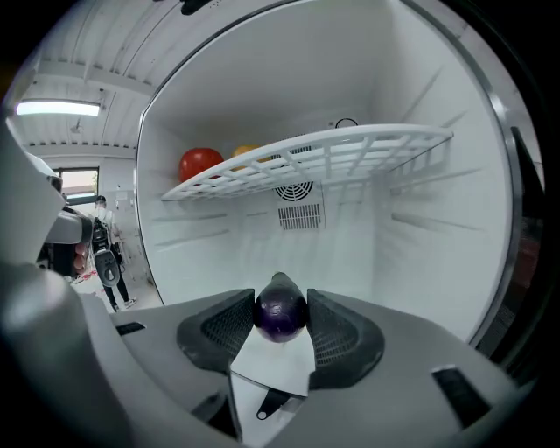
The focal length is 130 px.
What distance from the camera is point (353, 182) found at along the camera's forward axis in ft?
0.744

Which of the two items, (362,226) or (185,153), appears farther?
(362,226)

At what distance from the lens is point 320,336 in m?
0.079

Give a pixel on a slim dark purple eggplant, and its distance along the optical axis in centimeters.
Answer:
(280, 312), 9.2 centimeters

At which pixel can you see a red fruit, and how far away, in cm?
(200, 164), 17.1 cm

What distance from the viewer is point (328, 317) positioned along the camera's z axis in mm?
73

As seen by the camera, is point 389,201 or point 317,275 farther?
point 317,275

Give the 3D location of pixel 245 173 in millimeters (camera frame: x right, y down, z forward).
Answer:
(-39, -56, 140)

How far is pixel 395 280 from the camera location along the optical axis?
155mm

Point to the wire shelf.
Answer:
[324, 153]

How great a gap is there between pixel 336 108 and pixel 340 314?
1.039ft

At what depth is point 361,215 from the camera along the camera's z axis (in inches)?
8.99

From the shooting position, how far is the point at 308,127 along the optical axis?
23.2cm

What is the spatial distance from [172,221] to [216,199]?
113 mm

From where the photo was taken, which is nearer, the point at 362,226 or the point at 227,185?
the point at 227,185

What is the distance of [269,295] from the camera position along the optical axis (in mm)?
104

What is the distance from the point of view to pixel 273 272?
1.019ft

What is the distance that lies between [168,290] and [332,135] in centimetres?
29.9

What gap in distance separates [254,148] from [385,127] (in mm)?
167

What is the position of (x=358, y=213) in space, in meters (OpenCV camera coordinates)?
(0.148, -0.020, 0.230)
